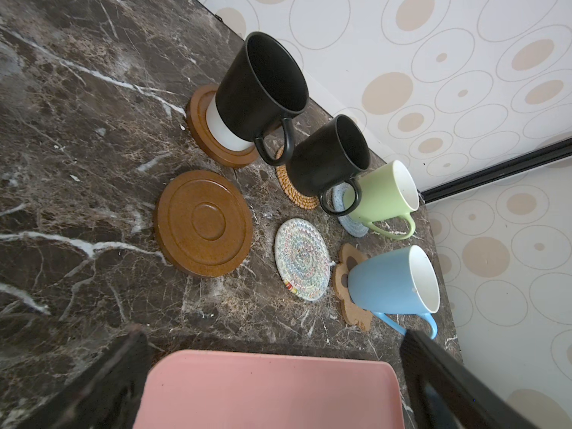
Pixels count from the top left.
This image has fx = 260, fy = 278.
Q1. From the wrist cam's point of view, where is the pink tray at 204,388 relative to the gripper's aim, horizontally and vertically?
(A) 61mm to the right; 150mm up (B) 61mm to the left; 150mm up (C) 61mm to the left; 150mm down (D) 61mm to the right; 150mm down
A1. C

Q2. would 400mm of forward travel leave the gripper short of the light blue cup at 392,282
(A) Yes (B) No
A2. B

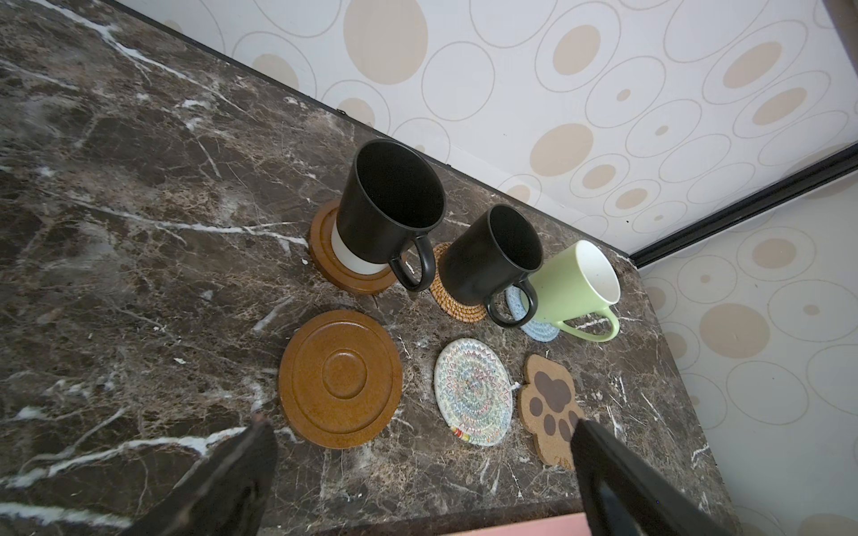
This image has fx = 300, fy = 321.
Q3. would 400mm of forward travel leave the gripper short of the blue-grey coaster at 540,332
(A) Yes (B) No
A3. B

